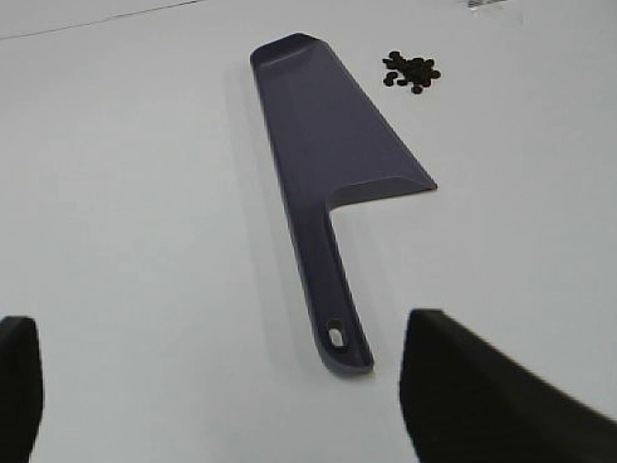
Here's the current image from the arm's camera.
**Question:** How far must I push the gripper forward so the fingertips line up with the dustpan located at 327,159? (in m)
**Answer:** 0.363 metres.

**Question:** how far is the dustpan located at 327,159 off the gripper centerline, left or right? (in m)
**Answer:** Right 0.092 metres.

